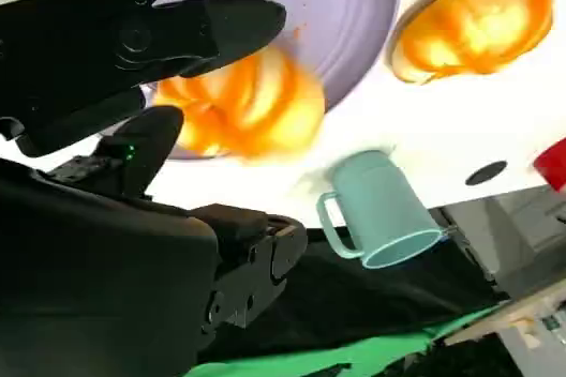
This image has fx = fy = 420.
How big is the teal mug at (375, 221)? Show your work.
Physical size ≈ 11.8 cm
Opposite edges: (337, 167), (403, 261)
Apparent size = √((403 − 337)² + (261 − 167)²) = 115 px
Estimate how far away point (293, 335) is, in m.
0.720
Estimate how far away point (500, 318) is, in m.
1.776
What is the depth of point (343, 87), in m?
0.289
